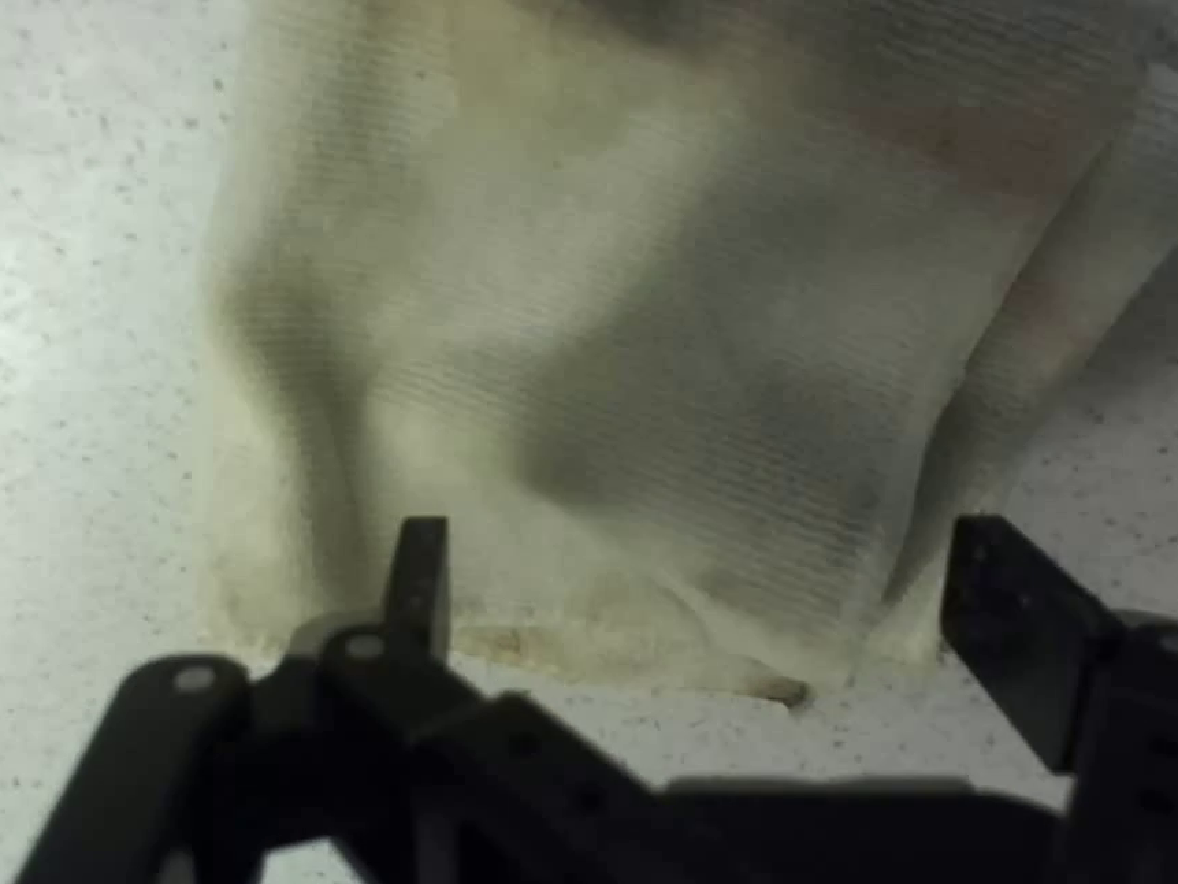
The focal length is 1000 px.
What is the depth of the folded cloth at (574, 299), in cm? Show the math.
Real size ≈ 15.3 cm
Edges: (212, 267), (1096, 346)
Size in the image = √((1096 - 212)² + (346 - 267)²) = 888 px
Depth = focal length × real size / size in the image = 1000 × 15.3 / 888 = 17.2 cm
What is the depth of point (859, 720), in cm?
24.0
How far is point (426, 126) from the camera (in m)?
0.16
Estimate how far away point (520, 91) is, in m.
0.16
